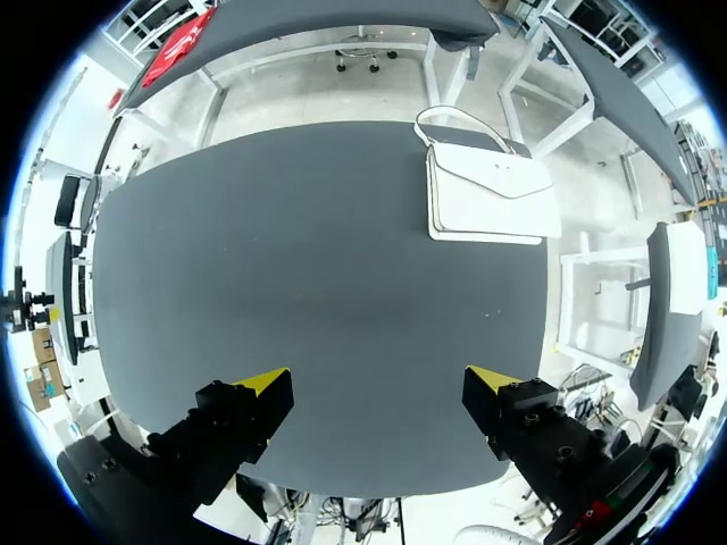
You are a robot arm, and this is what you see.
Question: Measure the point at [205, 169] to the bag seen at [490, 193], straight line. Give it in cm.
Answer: about 48.5 cm

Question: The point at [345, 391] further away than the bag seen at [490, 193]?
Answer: yep

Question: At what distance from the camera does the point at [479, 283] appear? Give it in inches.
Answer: about 13.1 in

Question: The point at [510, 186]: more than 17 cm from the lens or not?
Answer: yep

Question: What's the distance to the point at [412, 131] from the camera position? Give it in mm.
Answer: about 331 mm

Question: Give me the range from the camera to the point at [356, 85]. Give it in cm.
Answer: about 107.3 cm

